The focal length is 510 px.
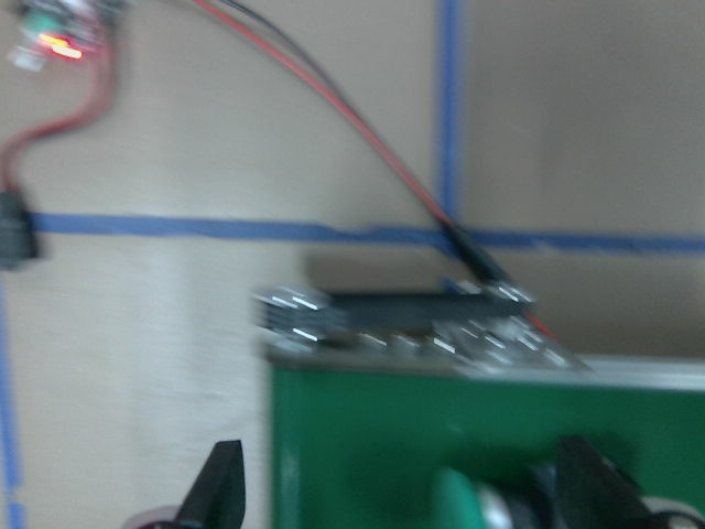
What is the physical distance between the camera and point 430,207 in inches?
10.44

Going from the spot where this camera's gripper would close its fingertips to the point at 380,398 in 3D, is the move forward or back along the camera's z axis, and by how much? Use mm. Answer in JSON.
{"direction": "forward", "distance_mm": 48}

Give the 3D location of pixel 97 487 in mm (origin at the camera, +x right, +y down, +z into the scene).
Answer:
(-147, 126, 290)

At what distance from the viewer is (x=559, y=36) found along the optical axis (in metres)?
0.252

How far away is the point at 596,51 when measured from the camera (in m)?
0.254

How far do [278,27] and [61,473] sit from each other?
0.883ft

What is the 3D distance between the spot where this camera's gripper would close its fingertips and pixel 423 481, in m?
0.068

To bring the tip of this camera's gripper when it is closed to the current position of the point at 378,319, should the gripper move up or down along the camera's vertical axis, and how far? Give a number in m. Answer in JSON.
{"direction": "up", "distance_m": 0.035}

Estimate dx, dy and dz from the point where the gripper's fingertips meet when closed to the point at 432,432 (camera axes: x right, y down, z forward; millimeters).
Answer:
(20, 12, 53)

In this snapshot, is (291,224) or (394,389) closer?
(394,389)

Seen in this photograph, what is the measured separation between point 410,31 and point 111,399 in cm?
24.9

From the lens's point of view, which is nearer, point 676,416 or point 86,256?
point 676,416

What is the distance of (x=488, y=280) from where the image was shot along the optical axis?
0.876ft

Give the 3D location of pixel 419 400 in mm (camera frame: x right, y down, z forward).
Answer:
(26, 55, 210)

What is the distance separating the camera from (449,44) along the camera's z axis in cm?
25.1

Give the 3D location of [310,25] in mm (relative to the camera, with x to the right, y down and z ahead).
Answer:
(-22, -116, 247)

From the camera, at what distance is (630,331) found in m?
0.282

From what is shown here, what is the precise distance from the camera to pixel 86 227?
0.860 feet

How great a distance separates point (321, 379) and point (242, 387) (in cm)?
9.1

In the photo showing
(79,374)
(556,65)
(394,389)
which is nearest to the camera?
(394,389)

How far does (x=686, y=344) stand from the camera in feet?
0.936

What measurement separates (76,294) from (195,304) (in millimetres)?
62

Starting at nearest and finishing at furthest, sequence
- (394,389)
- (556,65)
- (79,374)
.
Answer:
(394,389), (556,65), (79,374)

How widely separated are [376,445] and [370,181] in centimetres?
12.8

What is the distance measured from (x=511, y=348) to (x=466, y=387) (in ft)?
0.108

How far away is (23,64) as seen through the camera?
0.807ft
